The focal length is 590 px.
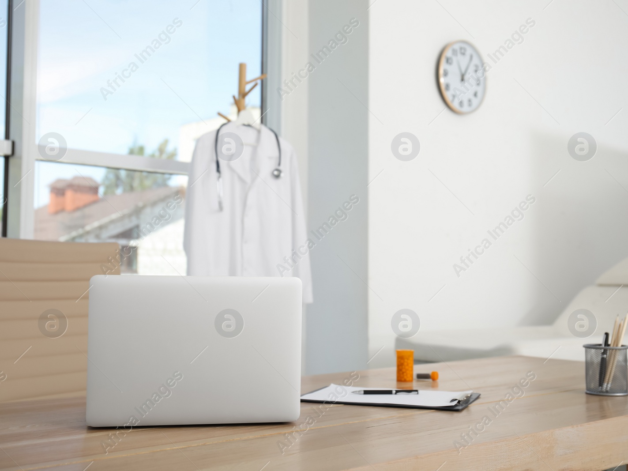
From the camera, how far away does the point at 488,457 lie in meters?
0.76

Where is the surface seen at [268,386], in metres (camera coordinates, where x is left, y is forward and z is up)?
(0.06, 0.83, -0.21)

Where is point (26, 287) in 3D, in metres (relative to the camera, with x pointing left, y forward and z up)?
(0.73, 1.50, -0.13)

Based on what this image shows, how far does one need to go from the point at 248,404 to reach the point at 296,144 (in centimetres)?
236

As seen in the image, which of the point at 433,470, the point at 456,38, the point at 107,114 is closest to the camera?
the point at 433,470

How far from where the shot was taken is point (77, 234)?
2528mm

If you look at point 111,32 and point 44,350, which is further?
point 111,32

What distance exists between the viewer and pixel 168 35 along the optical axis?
9.08 feet

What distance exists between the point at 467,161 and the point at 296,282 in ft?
8.11

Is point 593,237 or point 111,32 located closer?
point 111,32

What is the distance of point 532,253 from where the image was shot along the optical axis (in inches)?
137

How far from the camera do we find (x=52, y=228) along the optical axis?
2.47m

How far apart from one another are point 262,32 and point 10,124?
1.36 meters

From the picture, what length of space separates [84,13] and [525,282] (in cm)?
270

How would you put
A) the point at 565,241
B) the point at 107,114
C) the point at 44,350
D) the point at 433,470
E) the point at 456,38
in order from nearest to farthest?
the point at 433,470
the point at 44,350
the point at 107,114
the point at 456,38
the point at 565,241

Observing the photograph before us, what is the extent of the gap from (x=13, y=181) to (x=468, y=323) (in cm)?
226

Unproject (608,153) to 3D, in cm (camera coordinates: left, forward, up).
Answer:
(-199, 396, 55)

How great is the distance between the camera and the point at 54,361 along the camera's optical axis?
147cm

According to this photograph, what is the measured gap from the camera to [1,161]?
2.38 m

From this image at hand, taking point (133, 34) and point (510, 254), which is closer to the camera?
point (133, 34)

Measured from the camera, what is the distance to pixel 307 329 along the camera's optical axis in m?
3.02

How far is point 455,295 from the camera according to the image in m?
3.06

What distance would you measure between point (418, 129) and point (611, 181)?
71.3 inches
